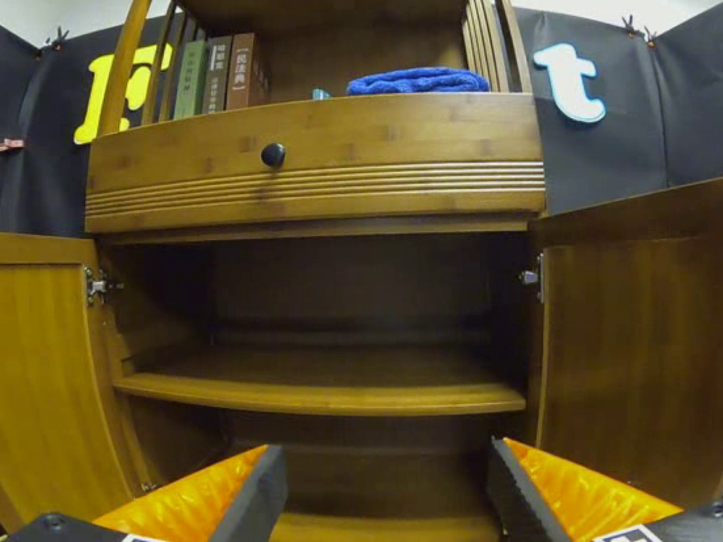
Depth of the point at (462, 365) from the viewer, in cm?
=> Approximately 59.6 cm.
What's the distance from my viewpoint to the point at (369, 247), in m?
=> Approximately 0.804 m.
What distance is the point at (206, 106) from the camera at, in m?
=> Approximately 0.645 m.
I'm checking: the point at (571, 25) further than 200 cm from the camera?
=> No.
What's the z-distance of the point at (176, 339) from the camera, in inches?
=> Approximately 25.9 in.
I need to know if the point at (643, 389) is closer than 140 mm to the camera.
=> No.
